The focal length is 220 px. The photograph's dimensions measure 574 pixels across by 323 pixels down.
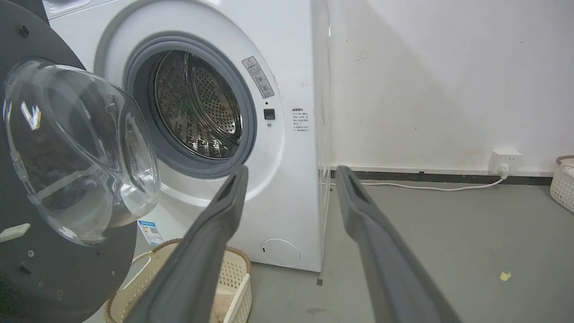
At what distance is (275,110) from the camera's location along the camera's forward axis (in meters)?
0.446

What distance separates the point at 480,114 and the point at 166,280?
1.091 m

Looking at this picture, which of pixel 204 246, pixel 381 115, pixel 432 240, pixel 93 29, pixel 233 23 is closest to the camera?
pixel 204 246

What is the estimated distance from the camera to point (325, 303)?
57.2cm

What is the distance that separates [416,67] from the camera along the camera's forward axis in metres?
0.792

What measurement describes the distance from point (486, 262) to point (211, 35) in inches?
36.19

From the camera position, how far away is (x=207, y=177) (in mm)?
582

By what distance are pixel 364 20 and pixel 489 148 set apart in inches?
27.73

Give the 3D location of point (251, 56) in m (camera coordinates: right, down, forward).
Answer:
(-0.064, -0.191, 0.411)

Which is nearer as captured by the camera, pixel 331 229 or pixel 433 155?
pixel 331 229

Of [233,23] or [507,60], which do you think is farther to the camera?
[507,60]

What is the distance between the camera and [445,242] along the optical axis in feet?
2.275

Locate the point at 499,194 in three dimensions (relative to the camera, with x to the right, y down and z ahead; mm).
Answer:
(853, 145, 850)

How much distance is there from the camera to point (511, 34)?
67.7cm

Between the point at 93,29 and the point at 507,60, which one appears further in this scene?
the point at 507,60

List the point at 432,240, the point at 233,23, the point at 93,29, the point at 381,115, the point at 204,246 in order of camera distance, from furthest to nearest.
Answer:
1. the point at 381,115
2. the point at 432,240
3. the point at 93,29
4. the point at 233,23
5. the point at 204,246

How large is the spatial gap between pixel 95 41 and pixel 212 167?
1.229 ft

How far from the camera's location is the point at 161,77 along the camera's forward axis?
58.8cm

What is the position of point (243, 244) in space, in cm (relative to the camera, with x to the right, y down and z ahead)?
(-12.3, 24.9, 63.9)

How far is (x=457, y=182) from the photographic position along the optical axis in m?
0.939

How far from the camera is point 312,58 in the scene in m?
0.372

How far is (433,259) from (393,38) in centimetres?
73.8

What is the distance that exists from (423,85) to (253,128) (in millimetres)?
702
